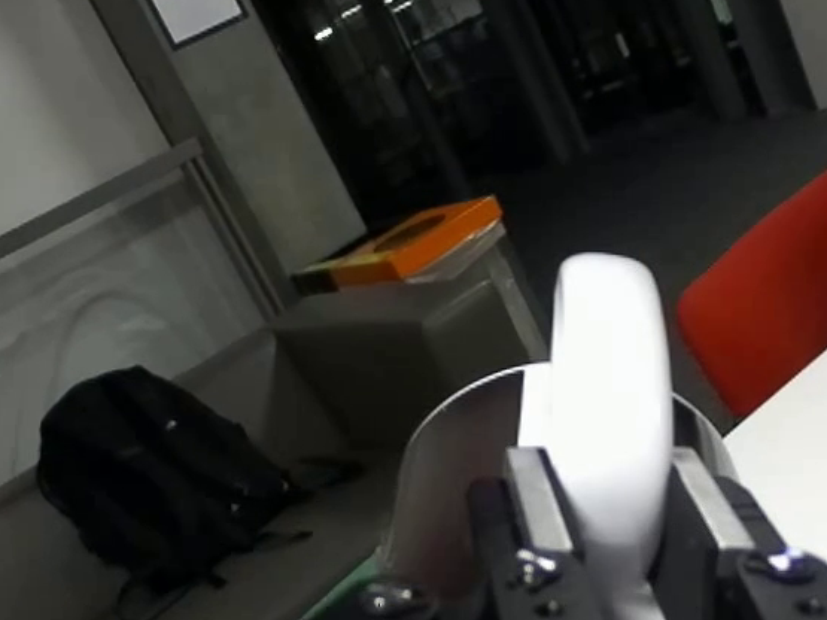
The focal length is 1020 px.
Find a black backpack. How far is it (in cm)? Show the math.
Pixel: (160, 480)
Opposite edges: (79, 530), (242, 428)
Size in the image = sqrt((242 - 79)**2 + (530 - 428)**2) = 192 px
Actual size ~ 35.5 cm
Depth = focal length * actual size / size in the image = 1020 * 35.5 / 192 = 188.6 cm
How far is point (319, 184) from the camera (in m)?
2.689
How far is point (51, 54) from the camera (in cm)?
255.4
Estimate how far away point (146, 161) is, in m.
2.496
